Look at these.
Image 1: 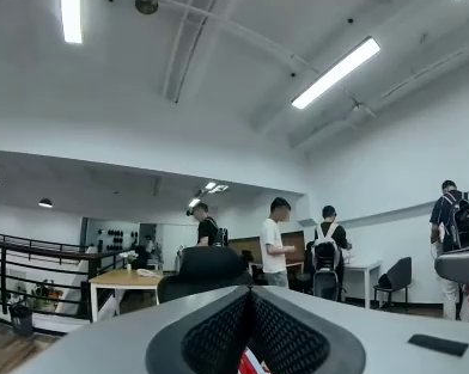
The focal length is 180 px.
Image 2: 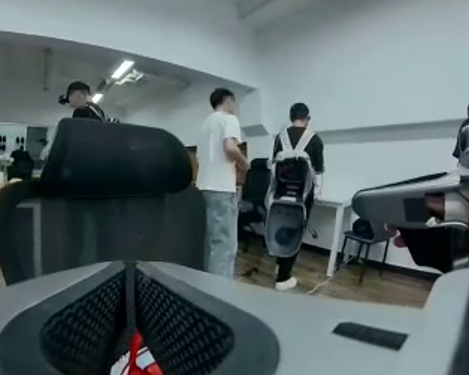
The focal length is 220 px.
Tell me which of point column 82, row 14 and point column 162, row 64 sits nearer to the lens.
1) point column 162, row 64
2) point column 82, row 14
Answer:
2
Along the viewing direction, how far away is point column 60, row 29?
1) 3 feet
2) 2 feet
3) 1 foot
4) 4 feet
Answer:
4
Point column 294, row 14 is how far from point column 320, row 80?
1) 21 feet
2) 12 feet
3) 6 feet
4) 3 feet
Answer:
4
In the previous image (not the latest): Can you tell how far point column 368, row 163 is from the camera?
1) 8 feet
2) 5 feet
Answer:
1
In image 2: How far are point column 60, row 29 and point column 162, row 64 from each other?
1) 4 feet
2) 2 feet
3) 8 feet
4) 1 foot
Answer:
1
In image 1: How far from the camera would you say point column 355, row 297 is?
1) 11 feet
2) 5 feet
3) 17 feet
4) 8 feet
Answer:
4
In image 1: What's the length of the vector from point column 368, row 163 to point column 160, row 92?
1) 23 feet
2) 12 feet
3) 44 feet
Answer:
2
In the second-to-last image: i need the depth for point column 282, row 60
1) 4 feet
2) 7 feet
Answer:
2
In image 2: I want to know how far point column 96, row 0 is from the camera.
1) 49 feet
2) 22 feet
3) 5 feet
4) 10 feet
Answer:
3
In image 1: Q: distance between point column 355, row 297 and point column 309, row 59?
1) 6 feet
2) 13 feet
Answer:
2
